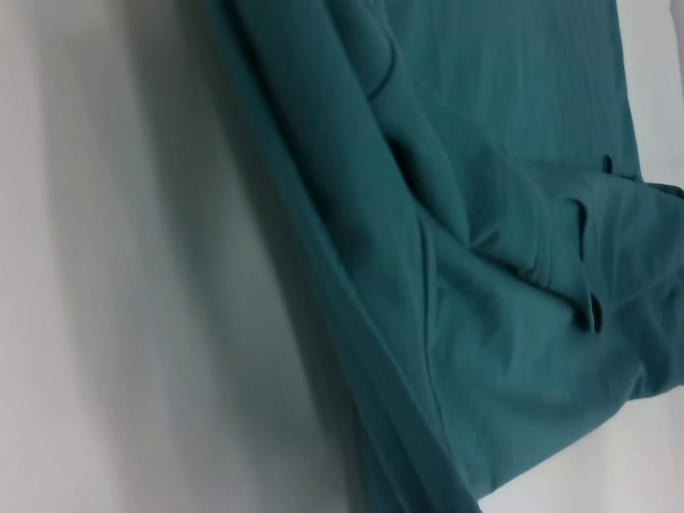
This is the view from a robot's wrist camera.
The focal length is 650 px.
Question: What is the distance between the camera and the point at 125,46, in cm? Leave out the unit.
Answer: 19.4

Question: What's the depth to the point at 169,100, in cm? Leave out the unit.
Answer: 20.5

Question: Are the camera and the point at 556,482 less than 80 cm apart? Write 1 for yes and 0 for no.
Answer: 1

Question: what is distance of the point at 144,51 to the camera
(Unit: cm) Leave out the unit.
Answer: 19.9

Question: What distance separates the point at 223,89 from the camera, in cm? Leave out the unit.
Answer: 22.3

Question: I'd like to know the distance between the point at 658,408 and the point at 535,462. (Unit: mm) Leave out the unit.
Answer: 288

